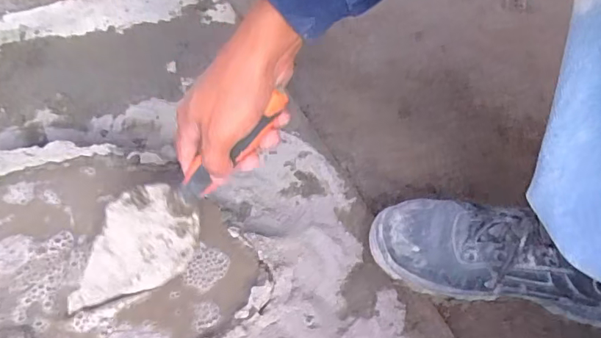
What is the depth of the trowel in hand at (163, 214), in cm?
45.3
